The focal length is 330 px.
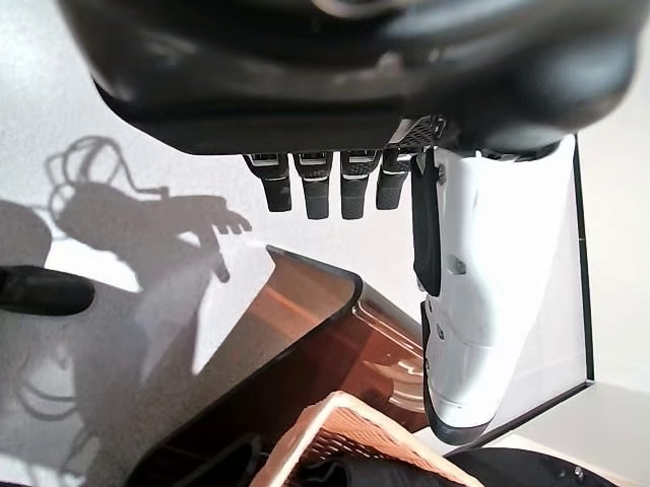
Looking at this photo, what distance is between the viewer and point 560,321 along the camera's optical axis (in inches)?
41.45

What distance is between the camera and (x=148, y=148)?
1.412 ft

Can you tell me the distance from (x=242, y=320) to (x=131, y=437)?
19.1 cm

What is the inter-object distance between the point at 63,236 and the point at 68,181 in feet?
0.219

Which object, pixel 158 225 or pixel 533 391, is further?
pixel 533 391

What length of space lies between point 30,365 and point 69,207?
7.16 inches

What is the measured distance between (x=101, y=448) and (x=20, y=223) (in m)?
0.281

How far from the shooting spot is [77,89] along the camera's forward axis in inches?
15.57

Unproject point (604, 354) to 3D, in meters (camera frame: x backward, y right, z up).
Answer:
(-1.103, 0.919, -0.386)

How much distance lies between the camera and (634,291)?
1.031 meters

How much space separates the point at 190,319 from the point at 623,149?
1.357 metres

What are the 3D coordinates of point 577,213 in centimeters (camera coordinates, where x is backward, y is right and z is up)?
(-116.6, 87.1, 9.8)

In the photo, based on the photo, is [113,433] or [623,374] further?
[623,374]

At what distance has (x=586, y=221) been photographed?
1161 millimetres

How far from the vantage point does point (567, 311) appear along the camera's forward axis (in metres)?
1.085

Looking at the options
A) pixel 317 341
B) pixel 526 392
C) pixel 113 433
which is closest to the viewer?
pixel 317 341

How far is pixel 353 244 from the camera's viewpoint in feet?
1.874

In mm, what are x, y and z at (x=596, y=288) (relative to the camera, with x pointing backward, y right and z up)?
(-1128, 910, -166)

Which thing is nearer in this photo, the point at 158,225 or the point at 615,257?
the point at 158,225

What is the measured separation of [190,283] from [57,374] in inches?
6.71

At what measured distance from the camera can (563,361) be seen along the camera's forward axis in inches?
41.33

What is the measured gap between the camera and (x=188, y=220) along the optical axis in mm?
449

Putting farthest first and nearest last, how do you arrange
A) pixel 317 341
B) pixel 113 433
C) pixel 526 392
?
pixel 526 392
pixel 113 433
pixel 317 341
